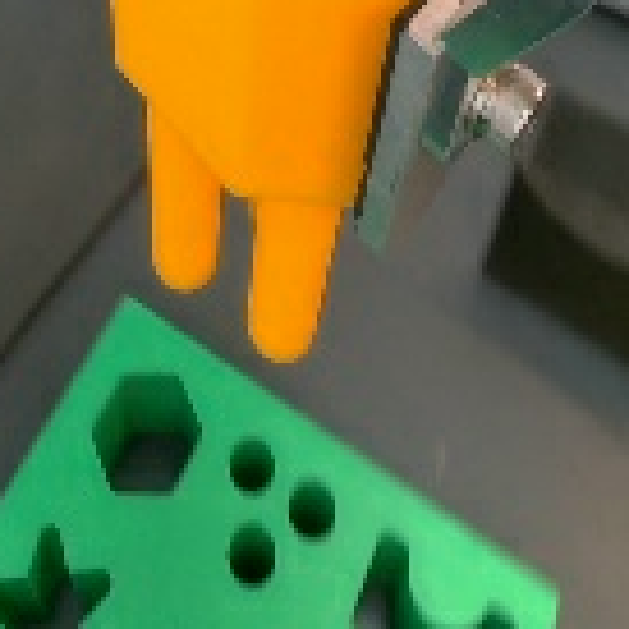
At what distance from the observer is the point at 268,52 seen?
0.382 feet

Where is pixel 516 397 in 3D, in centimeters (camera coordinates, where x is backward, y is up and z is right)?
(-43.2, -3.4, 11.2)

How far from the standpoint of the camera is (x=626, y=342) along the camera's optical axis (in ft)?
1.439

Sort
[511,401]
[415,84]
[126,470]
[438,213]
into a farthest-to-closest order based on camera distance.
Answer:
[438,213]
[511,401]
[126,470]
[415,84]

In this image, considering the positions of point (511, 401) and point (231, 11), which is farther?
point (511, 401)

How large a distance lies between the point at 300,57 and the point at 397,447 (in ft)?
1.015

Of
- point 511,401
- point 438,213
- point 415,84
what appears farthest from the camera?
point 438,213

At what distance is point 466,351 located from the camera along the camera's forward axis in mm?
442

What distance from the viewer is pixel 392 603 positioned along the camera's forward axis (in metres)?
0.361

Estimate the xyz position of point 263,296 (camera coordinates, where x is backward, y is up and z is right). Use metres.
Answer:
(-0.186, 0.004, -0.013)

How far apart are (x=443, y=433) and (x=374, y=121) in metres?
0.307

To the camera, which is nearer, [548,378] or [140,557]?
[140,557]

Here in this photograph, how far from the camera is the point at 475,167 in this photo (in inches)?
19.80

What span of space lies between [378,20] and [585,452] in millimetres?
346

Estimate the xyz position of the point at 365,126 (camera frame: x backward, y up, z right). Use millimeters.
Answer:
(-128, 25, 9)

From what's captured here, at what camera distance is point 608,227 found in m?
0.481

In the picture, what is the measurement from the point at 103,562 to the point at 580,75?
42.7cm

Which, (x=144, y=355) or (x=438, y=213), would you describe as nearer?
(x=144, y=355)

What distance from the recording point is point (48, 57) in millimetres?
419

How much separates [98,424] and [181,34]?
251 mm

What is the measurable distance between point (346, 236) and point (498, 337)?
0.333 ft

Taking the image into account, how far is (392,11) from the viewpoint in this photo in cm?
11.5

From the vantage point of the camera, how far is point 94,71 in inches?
17.36
